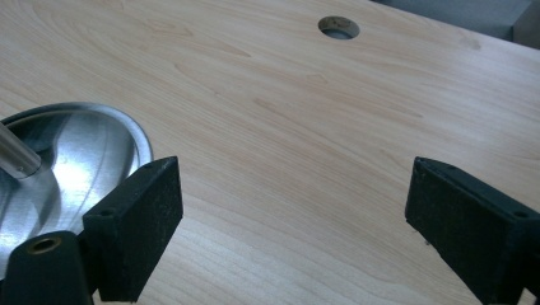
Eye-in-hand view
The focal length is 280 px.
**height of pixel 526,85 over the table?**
0.0 centimetres

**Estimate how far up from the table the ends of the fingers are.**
8.4 centimetres

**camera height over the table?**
18.0 centimetres

